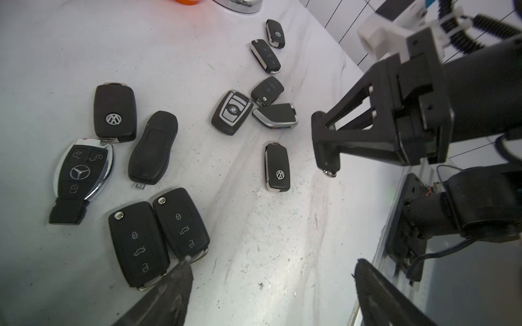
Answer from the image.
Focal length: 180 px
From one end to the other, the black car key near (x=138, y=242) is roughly 6.3 centimetres.
